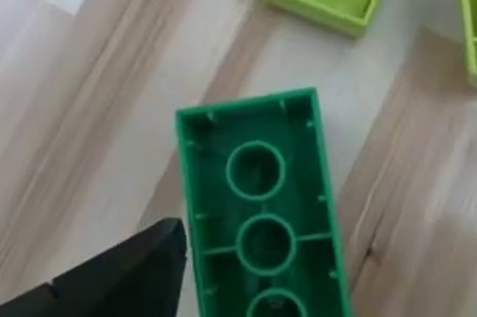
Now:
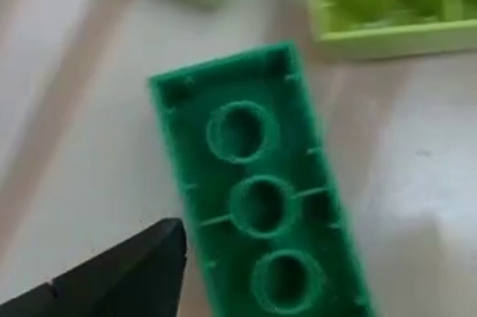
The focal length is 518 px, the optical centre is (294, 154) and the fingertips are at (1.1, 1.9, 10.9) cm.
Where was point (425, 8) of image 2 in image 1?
out of view
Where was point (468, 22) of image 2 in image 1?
out of view
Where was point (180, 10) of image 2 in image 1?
[323, 39]
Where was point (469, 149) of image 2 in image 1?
out of view
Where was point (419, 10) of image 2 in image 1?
out of view
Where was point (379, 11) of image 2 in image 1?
out of view
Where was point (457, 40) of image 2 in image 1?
out of view
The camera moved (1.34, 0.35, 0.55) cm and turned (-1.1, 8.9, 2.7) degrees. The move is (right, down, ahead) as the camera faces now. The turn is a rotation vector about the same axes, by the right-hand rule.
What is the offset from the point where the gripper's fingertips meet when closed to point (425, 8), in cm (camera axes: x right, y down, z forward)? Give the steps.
Same point in image 1: out of view, so can't triangulate
Estimated depth: about 11.8 cm
Right of the camera = (x - centre x) * depth / focal length = (425 - 294) * 11.8 / 518 = 3.0 cm
Down from the camera = (y - centre y) * depth / focal length = (8 - 154) * 11.8 / 518 = -3.3 cm
From the fingertips = (right, down, depth) - fingertips = (3.0, -3.3, 11.8) - (1.1, 1.9, 10.9) = (1.9, -5.2, 0.9) cm
Between the fingers? no
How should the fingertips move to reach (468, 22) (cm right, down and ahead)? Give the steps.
Same point in image 1: out of view, so can't triangulate
Estimated depth: about 11.1 cm
Right of the camera = (x - centre x) * depth / focal length = (468 - 294) * 11.1 / 518 = 3.7 cm
Down from the camera = (y - centre y) * depth / focal length = (22 - 154) * 11.1 / 518 = -2.8 cm
From the fingertips = (right, down, depth) - fingertips = (3.7, -2.8, 11.1) - (1.1, 1.9, 10.9) = (2.6, -4.7, 0.2) cm
Between the fingers? no
